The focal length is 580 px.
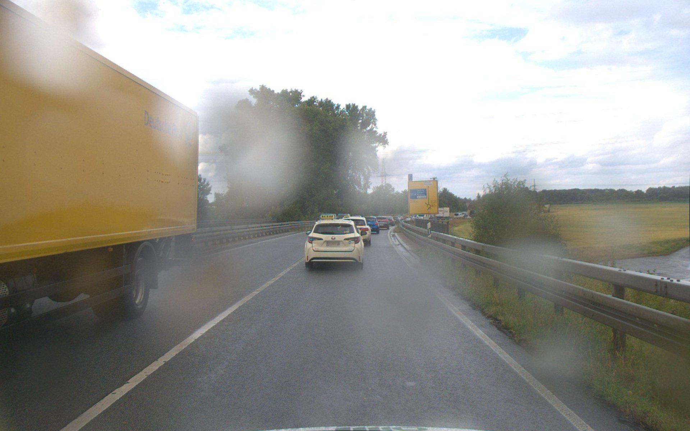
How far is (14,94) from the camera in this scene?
5.19 meters

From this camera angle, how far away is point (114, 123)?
740 cm

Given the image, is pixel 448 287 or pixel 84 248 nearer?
pixel 84 248

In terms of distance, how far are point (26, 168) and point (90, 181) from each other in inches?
51.2

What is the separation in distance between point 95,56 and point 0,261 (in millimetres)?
2661

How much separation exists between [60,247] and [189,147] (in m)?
4.88

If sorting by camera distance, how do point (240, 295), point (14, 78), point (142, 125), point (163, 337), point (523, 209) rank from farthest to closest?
1. point (523, 209)
2. point (240, 295)
3. point (142, 125)
4. point (163, 337)
5. point (14, 78)

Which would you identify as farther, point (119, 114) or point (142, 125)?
point (142, 125)

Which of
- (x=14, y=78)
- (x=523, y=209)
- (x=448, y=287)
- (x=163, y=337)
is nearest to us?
(x=14, y=78)

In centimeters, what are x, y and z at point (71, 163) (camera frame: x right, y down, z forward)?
(-296, -49, 615)

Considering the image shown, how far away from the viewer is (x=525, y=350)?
6980 millimetres

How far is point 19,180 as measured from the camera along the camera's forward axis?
5293 millimetres

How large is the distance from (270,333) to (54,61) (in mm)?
3962

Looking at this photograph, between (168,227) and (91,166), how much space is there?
2993mm

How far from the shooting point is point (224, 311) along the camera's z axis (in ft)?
31.1

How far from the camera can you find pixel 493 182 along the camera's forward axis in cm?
2019

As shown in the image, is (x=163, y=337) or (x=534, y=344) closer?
(x=534, y=344)

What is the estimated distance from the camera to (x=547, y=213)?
21.6m

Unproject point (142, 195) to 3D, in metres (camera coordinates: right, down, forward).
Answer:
(-3.00, -0.22, 8.38)

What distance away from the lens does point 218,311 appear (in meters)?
9.30

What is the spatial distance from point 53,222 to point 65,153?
0.70m

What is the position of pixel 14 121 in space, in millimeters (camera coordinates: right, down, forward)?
(-3001, -769, 5173)

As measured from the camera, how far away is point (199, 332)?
757 centimetres
